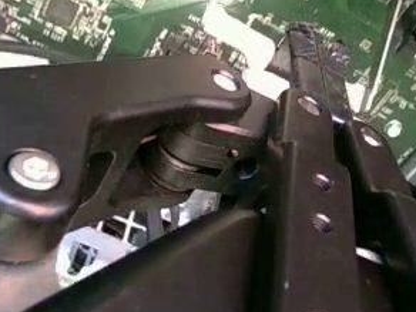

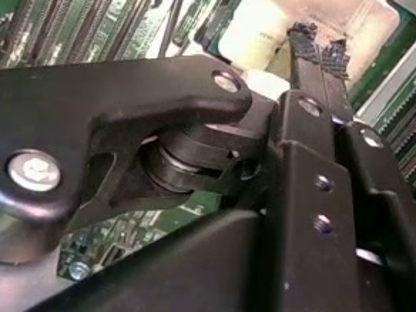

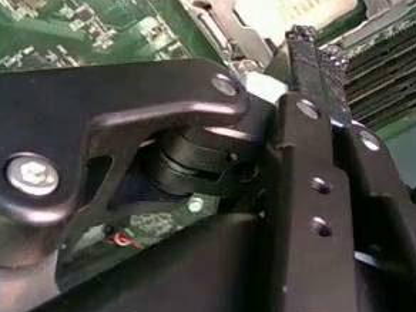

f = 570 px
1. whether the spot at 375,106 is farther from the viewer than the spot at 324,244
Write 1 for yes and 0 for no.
1
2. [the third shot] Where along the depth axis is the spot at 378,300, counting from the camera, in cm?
8.4cm
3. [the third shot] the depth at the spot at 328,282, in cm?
7.2cm
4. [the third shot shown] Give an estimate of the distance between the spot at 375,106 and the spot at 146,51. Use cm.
10.3cm
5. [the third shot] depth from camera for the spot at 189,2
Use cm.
22.2cm
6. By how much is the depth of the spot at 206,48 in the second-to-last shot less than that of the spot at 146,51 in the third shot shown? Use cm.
7.4cm
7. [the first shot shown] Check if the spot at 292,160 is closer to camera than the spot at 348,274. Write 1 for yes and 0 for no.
0
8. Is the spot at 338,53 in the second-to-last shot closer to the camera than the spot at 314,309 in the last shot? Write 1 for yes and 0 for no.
0
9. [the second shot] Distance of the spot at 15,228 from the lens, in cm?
6.8cm
